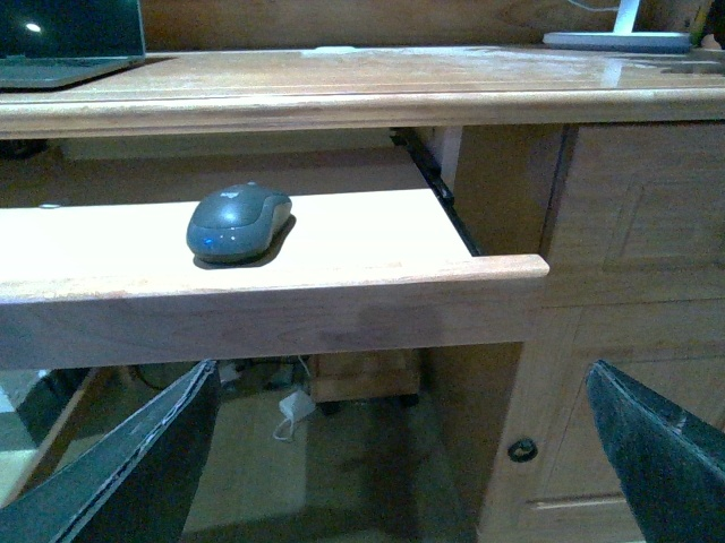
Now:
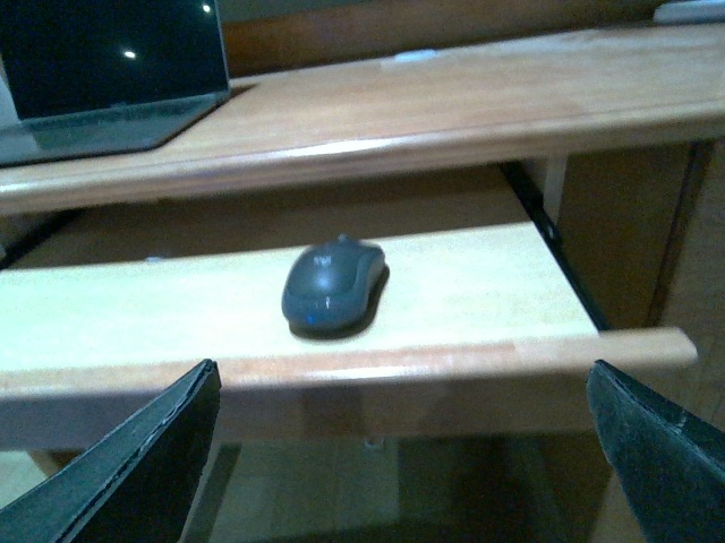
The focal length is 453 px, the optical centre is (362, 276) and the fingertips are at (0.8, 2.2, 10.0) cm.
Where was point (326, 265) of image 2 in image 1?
[233, 199]
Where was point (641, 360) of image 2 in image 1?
[505, 273]
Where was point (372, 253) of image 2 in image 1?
[279, 197]
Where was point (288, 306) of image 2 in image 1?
[192, 235]
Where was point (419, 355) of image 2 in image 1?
[317, 273]
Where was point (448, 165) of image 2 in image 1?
[354, 127]
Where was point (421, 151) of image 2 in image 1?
[330, 109]
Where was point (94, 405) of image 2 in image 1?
out of view
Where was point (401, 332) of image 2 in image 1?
[302, 260]
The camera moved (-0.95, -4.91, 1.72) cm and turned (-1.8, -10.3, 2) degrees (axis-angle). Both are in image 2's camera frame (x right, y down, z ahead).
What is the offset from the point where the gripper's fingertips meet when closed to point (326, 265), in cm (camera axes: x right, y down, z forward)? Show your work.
In image 1: (233, 199)
Lens distortion: small
Without the rotation = (233, 199) rotated by (1.8, 10.3, -2) degrees = (314, 190)
Parallax in y = 190 − 265 = -75 px
Pixels from centre = 190 − 276 = -86 px
Depth = (focal length × move down − pixels from centre × move ahead) ÷ parallax = (453 × (-4.91) − (-86) × 1.72) ÷ (-75) = (-2224.23 − (-147.92)) ÷ (-75) = -2076.31 ÷ (-75) = 27.7 cm
Right of the camera = (x − centre x) × depth ÷ focal length = (326 − 362) × 27.7 ÷ 453 = -2.2 cm
Down from the camera = (y − centre y) × depth ÷ focal length = (265 − 276) × 27.7 ÷ 453 = -0.7 cm
Offset = (right, down, depth) − fingertips = (-2.2, -0.7, 27.7) − (0.8, 2.2, 10.0) = (-3.0, -2.9, 17.7) cm
Would the fingertips close on that exact spot? no
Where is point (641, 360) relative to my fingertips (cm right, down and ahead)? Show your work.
In image 1: (505, 273)
Lens distortion: small
Without the rotation = (505, 273) rotated by (1.8, 10.3, -2) degrees = (601, 251)
Parallax in y = 251 − 360 = -109 px
Pixels from centre = 251 − 276 = -25 px
Depth = (focal length × move down − pixels from centre × move ahead) ÷ parallax = (453 × (-4.91) − (-25) × 1.72) ÷ (-109) = (-2224.23 − (-43)) ÷ (-109) = -2181.23 ÷ (-109) = 20.0 cm
Right of the camera ≈ 12.5 cm
Down from the camera ≈ 3.7 cm
Offset = (right, down, depth) − fingertips = (12.5, 3.7, 20.0) − (0.8, 2.2, 10.0) = (11.7, 1.5, 10.0) cm
Would the fingertips close on that exact spot? no
